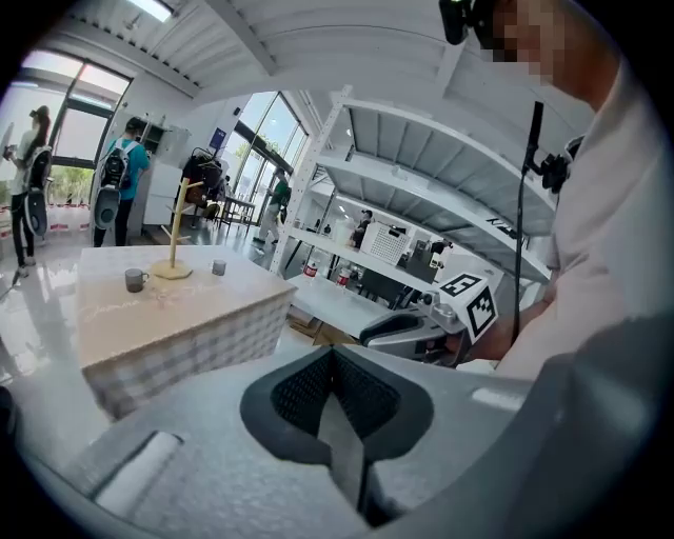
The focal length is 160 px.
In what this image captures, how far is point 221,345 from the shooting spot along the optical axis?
42.1 centimetres

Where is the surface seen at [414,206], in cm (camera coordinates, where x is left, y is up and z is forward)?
(-50.7, 39.3, 92.1)

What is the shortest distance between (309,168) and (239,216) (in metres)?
3.760

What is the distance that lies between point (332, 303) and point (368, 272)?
25.84 inches

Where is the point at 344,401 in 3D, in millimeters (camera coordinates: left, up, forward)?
(-6, -87, 86)

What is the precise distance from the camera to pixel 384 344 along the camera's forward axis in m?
0.184

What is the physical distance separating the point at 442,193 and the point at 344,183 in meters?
0.878

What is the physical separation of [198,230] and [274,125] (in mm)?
3725

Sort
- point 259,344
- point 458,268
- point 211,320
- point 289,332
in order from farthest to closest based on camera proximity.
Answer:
point 289,332 → point 458,268 → point 259,344 → point 211,320

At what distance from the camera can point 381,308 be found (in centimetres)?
123.2

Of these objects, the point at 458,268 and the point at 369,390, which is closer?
the point at 369,390

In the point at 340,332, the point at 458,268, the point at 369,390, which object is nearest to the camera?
the point at 369,390

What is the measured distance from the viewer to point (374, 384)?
0.213 feet

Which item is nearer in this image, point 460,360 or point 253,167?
point 460,360

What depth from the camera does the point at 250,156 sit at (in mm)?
3538

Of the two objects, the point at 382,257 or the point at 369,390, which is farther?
the point at 382,257

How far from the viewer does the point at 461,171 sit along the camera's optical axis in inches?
33.82

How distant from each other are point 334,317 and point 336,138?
263.35 inches

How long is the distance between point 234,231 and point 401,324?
4213 millimetres

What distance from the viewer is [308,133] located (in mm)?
4770

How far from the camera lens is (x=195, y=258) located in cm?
60.5

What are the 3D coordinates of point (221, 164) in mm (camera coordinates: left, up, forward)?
(2363, 2158, 2553)

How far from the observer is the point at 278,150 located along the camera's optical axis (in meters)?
4.253
